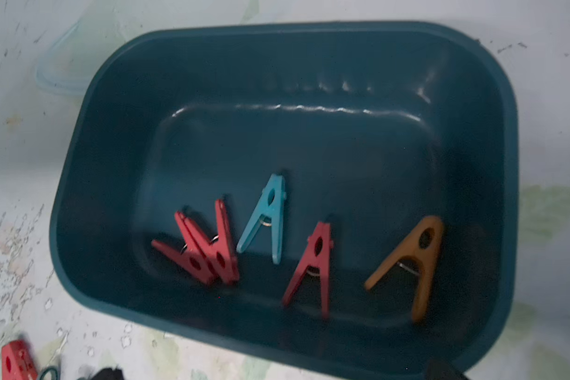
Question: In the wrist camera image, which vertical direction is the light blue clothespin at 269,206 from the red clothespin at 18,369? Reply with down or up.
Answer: up

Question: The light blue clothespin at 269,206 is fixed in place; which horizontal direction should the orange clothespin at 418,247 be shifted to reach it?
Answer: left

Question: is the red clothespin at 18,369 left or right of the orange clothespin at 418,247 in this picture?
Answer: left

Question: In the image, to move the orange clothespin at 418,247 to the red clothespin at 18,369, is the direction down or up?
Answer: down

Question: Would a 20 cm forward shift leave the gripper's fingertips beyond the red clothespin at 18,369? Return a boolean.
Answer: true

